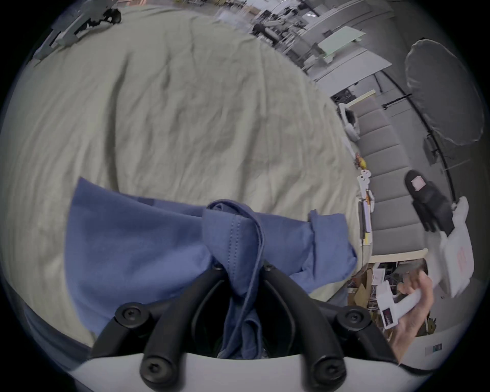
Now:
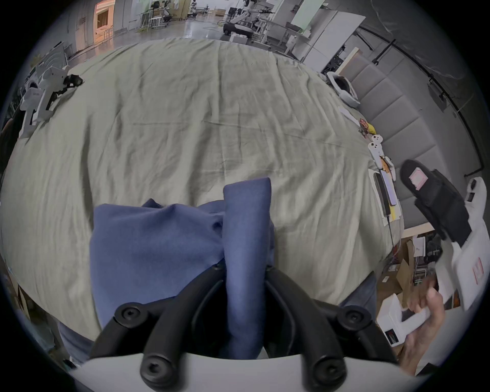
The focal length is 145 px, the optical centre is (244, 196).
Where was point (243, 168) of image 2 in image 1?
[282, 167]
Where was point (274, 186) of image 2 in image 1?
[300, 190]
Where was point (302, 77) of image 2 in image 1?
[321, 102]
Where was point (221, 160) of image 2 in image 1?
[267, 153]
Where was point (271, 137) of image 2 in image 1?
[300, 148]
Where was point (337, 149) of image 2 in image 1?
[338, 173]
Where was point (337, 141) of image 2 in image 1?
[339, 167]
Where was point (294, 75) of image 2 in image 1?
[315, 97]
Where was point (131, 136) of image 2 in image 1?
[182, 92]
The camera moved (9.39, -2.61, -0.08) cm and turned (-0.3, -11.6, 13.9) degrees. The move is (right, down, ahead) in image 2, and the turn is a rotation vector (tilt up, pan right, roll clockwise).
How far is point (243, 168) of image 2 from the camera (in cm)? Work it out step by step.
Match in image 1: (282, 167)
Lens distortion: small
Corrected for the turn = (282, 167) rotated by (0.3, 11.6, -13.9) degrees = (306, 151)
Disparity in x = 306 - 243 = 63 px
Pixels from centre = 306 - 244 = 62 px
Depth = (focal length * move right - pixels from centre * move ahead) / disparity = (145 * 9.39 - 62 * (-0.08)) / 63 = (1361.55 - (-4.96)) / 63 = 1366.51 / 63 = 21.7 cm
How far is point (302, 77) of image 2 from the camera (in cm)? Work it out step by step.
Match in image 1: (321, 102)
Lens distortion: too large to triangulate
Depth ~ 47.9 cm
